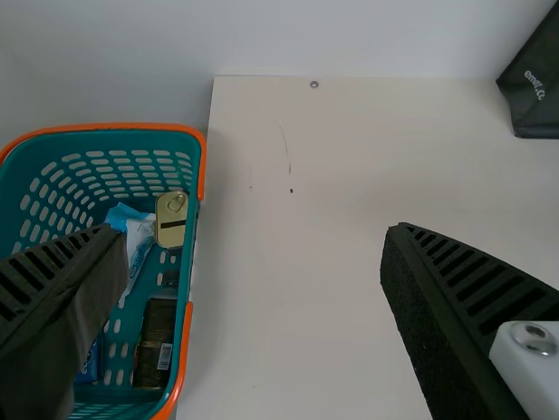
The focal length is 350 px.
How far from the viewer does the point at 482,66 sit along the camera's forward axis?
0.57 meters

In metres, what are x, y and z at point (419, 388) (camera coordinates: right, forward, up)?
(0.156, 0.397, -0.200)

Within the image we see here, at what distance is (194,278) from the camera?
1.471 feet

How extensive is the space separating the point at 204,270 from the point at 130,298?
19.3 centimetres

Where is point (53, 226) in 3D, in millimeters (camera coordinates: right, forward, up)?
(-334, 517, -24)

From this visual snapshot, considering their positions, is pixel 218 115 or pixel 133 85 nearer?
pixel 218 115

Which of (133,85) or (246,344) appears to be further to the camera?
(133,85)

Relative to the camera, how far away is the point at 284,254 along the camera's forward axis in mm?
463

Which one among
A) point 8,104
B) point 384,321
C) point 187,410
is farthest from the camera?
point 8,104

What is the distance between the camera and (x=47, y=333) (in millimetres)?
72

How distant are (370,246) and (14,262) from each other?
0.42 meters

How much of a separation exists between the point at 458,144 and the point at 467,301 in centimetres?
52.9

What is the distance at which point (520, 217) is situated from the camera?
487 millimetres

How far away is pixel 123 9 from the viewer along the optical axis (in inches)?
19.07

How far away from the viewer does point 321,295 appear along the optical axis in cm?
44.0

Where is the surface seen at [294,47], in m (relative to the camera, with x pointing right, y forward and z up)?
(0.024, 0.542, 0.252)

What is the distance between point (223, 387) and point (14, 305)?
14.47 inches

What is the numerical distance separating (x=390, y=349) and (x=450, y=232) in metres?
0.18

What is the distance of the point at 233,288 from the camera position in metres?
0.44

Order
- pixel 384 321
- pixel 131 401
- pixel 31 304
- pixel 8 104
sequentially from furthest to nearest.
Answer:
pixel 8 104 → pixel 131 401 → pixel 384 321 → pixel 31 304

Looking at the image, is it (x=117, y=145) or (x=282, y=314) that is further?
(x=117, y=145)

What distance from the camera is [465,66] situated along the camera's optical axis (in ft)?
1.88

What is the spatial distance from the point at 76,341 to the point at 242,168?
443mm
